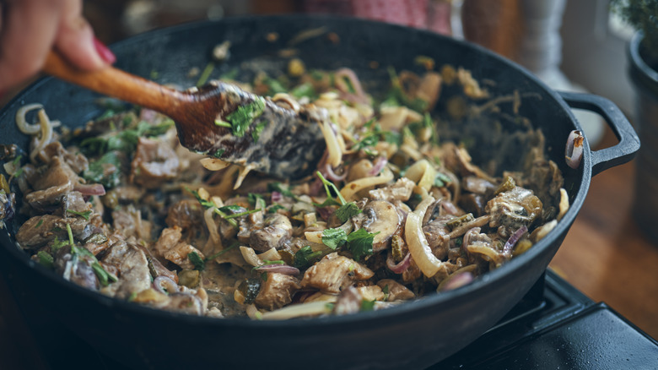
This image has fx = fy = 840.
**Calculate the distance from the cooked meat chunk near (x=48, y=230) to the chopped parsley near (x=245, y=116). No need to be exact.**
5 inches.

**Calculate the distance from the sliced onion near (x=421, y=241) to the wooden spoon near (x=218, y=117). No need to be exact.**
5 inches.

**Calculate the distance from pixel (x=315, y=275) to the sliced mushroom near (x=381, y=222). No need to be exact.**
2 inches.

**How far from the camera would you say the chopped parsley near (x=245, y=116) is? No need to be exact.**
18 inches.

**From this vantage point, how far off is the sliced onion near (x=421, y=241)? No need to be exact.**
17 inches.

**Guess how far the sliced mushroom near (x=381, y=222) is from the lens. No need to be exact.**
17 inches.

